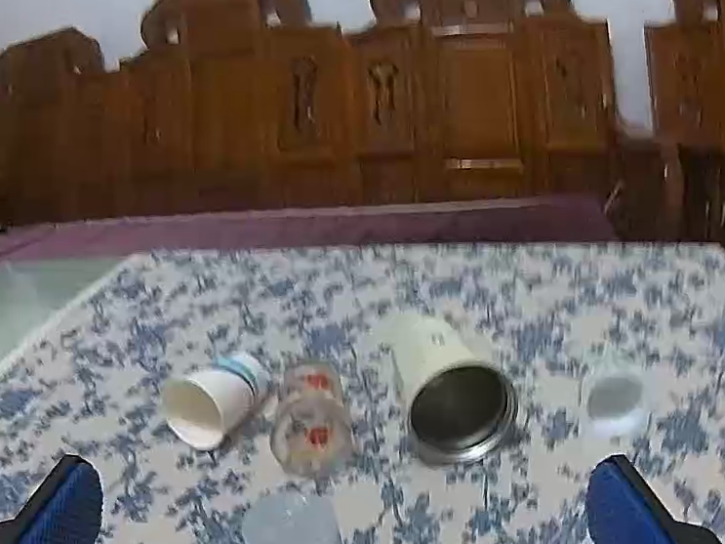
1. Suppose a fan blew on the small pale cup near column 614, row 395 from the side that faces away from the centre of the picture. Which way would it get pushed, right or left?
Left
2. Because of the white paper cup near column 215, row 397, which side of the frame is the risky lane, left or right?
Left
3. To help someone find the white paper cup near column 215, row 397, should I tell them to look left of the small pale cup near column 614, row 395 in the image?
Yes
